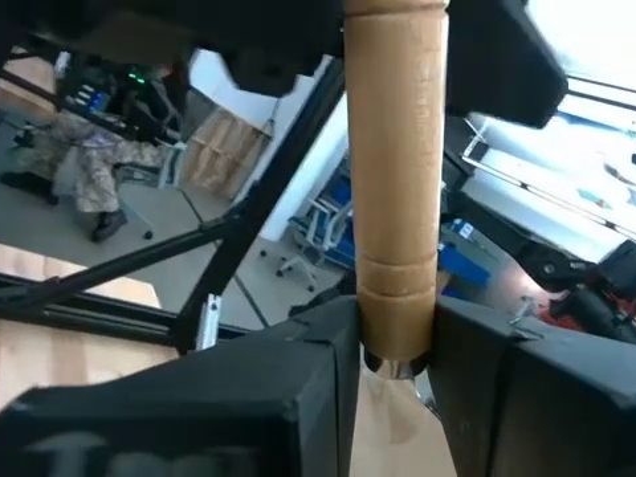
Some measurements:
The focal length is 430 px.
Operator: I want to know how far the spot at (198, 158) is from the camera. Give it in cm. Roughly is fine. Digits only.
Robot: 479
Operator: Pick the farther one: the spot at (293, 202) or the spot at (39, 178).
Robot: spot at (293, 202)
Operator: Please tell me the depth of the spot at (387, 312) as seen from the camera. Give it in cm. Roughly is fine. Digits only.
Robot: 9
